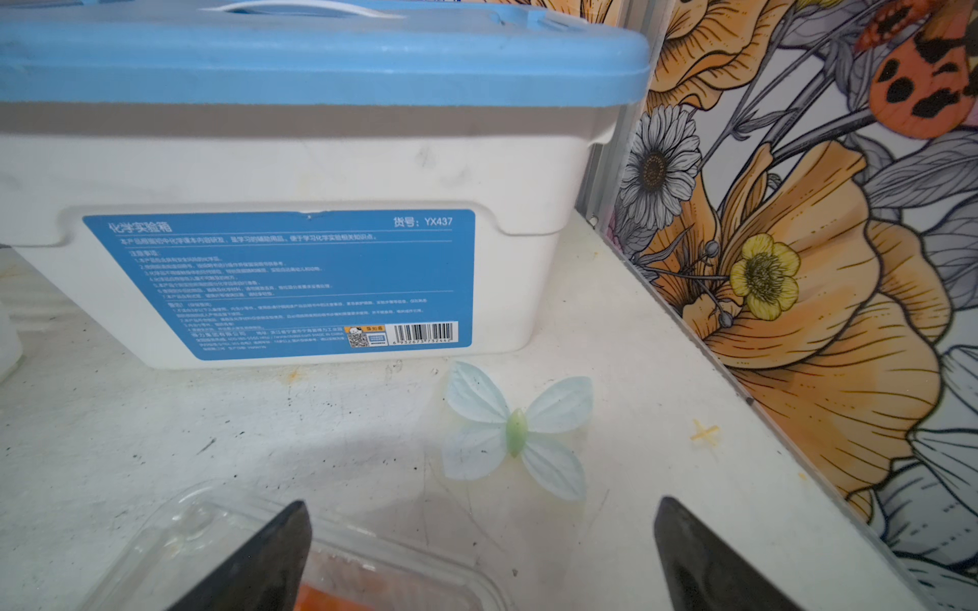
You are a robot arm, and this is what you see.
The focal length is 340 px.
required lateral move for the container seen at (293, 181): left
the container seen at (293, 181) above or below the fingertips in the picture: above
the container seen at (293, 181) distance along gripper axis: 4 inches
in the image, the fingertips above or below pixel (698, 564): above
